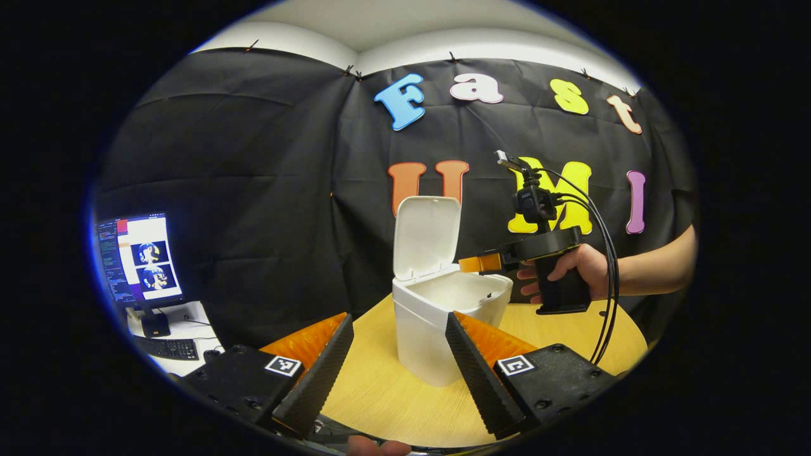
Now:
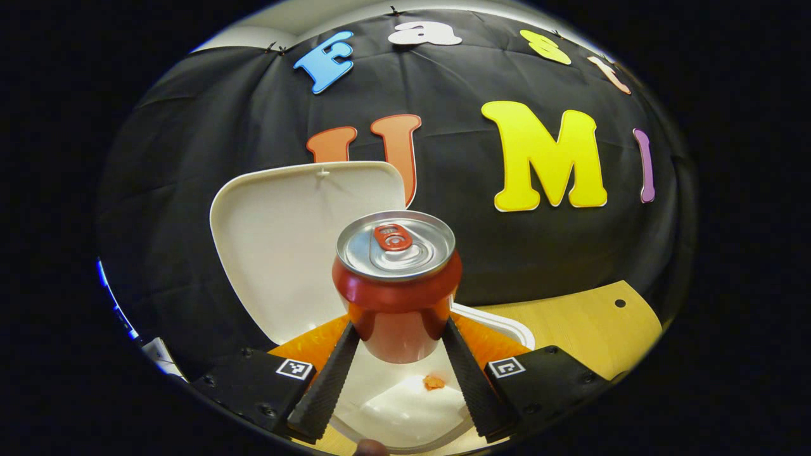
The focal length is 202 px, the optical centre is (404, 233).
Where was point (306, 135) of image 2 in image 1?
[388, 163]
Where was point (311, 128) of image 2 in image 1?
[392, 157]
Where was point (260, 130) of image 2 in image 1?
[348, 149]
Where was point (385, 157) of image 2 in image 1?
[443, 189]
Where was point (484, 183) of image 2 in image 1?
[503, 213]
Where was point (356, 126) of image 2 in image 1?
[425, 164]
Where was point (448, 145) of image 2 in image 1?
[484, 186]
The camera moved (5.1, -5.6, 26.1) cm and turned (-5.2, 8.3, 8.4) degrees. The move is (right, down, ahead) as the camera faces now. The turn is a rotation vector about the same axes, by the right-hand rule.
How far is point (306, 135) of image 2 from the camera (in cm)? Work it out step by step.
In image 1: (388, 163)
Lens distortion: too large to triangulate
Depth by eye ≈ 47.6 cm
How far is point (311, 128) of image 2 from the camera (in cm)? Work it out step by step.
In image 1: (392, 157)
Lens distortion: too large to triangulate
Depth by eye ≈ 46.8 cm
